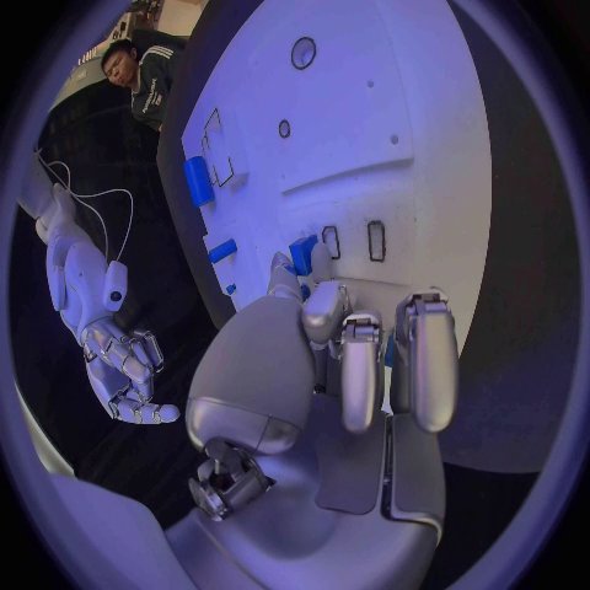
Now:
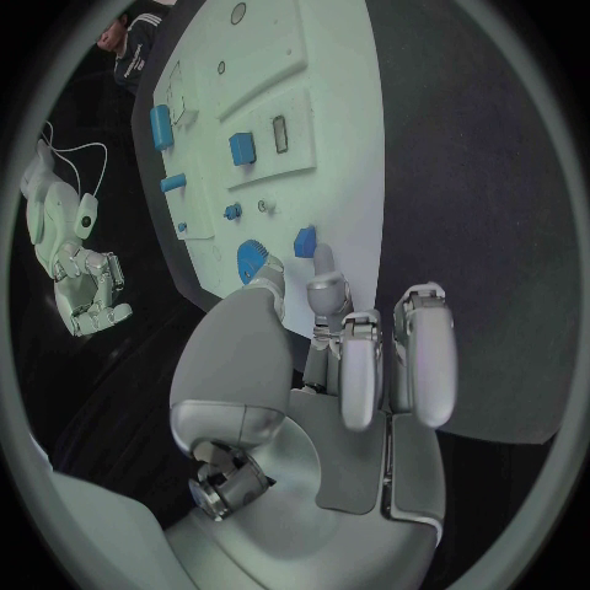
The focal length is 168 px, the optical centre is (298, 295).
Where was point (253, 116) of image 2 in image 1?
[339, 208]
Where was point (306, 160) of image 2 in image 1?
[406, 278]
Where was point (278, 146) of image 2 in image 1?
[372, 254]
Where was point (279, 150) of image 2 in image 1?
[373, 258]
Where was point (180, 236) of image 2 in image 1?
[226, 294]
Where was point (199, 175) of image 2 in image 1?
[254, 245]
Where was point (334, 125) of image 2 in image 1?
[439, 247]
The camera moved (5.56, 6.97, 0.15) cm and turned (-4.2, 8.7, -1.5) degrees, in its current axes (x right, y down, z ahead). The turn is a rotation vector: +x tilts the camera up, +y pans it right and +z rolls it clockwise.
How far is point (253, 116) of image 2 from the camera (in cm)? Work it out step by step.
Same point in image 1: (339, 208)
Lens distortion: too large to triangulate
Estimated depth ≈ 11.6 cm
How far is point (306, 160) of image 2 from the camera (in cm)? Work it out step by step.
Same point in image 1: (406, 278)
Lens distortion: too large to triangulate
Estimated depth ≈ 11.8 cm
